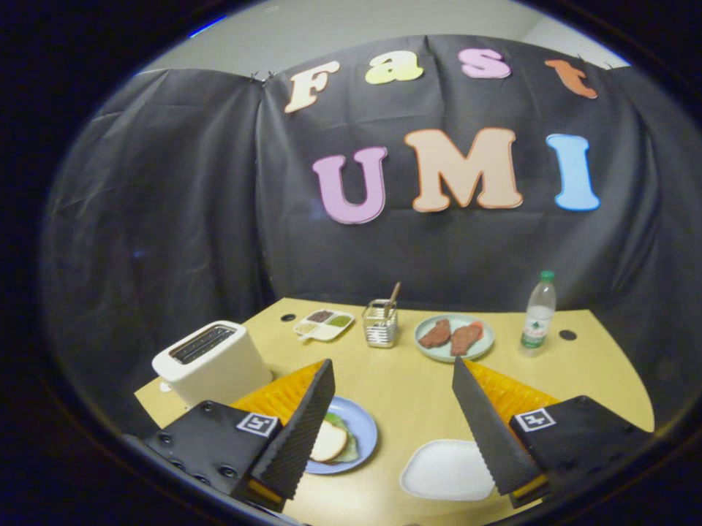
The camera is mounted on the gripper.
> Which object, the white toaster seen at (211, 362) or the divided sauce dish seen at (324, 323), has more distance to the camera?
divided sauce dish
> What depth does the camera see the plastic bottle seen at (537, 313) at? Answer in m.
0.362
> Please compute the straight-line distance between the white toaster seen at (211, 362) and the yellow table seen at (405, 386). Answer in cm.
37.2
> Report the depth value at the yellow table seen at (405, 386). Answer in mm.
413
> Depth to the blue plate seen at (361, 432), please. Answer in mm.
299
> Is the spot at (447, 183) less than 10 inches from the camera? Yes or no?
No
